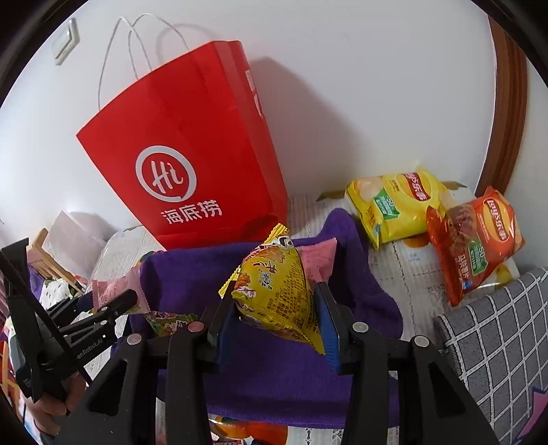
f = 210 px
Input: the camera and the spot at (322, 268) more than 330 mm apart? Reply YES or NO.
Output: NO
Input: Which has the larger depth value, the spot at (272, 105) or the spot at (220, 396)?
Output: the spot at (272, 105)
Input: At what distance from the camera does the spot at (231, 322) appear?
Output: 84 mm
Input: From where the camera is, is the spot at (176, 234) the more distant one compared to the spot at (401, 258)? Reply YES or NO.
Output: YES
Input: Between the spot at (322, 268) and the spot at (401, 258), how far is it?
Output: 128 mm
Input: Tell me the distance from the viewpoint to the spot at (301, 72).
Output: 226 mm
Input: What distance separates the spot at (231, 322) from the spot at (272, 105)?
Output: 291 mm
